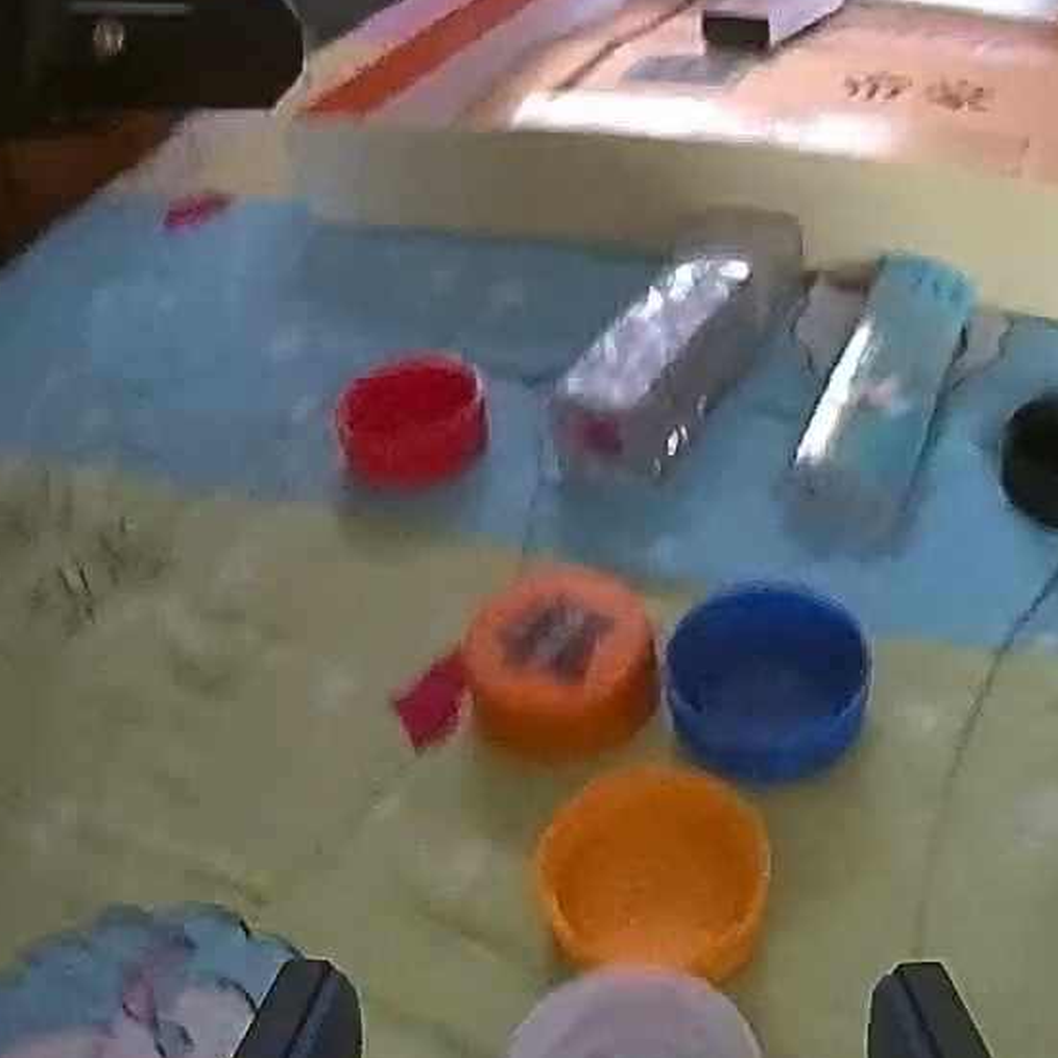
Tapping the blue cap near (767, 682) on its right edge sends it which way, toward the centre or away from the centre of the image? toward the centre
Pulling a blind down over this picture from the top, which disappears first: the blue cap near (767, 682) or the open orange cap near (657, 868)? the blue cap
